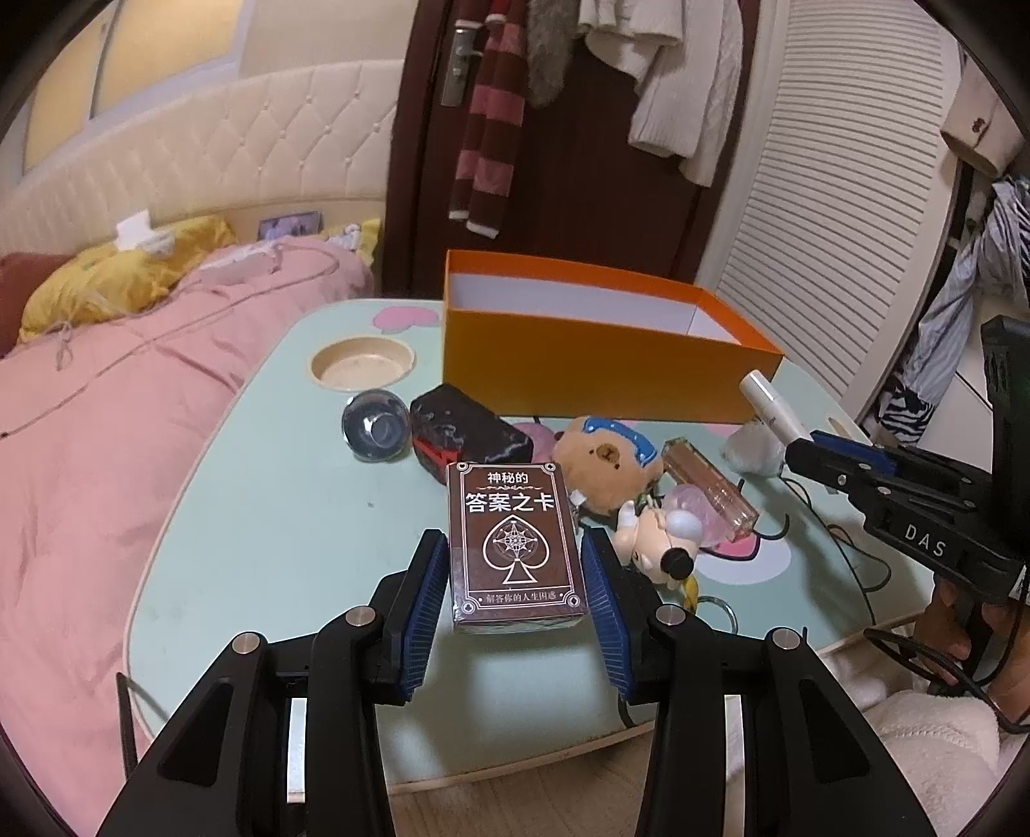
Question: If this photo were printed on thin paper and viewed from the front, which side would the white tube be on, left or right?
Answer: right

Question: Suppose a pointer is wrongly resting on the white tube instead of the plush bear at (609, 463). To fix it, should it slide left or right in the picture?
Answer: left

